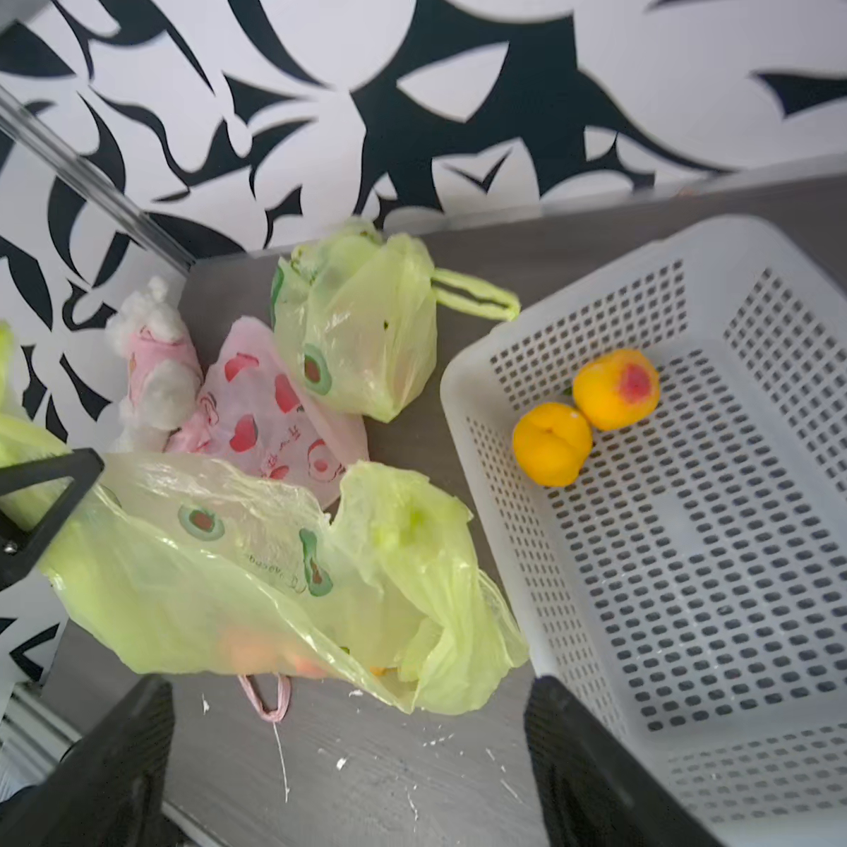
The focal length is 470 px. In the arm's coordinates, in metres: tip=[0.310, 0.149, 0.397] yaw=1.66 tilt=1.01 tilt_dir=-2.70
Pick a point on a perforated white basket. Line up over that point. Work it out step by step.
Perforated white basket: pixel (784, 584)
Where the gripper would land: (588, 684)
Gap right in the image ~ 0.145 m
Gap up in the image ~ 0.063 m
Image right, in the arm's axes = (cos(yaw), sin(yaw)) = (cos(1.66), sin(1.66)) = (-0.089, 0.996)
Image up, in the arm's axes = (-sin(yaw), cos(yaw)) = (-0.996, -0.089)
Move = gap right * image right + gap up * image up = 0.145 * (-0.089, 0.996) + 0.063 * (-0.996, -0.089) = (-0.076, 0.139) m
New position = tip + move = (0.310, 0.149) + (-0.076, 0.139) = (0.234, 0.288) m
Distance to move = sqrt((-0.076)**2 + 0.139**2) = 0.158 m
Lined up before the move (within 0.02 m)? 0.158 >= 0.02, so no
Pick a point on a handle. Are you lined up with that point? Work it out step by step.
Handle: pixel (493, 298)
Where the gripper would land: (588, 684)
Gap right in the image ~ -0.006 m
Gap up in the image ~ 0.262 m
Image right, in the arm's axes = (cos(yaw), sin(yaw)) = (cos(1.66), sin(1.66)) = (-0.089, 0.996)
Image up, in the arm's axes = (-sin(yaw), cos(yaw)) = (-0.996, -0.089)
Move = gap right * image right + gap up * image up = -0.006 * (-0.089, 0.996) + 0.262 * (-0.996, -0.089) = (-0.260, -0.029) m
New position = tip + move = (0.310, 0.149) + (-0.260, -0.029) = (0.050, 0.120) m
Distance to move = sqrt((-0.260)**2 + (-0.029)**2) = 0.262 m
Lined up (within 0.02 m)? 0.262 >= 0.02, so no
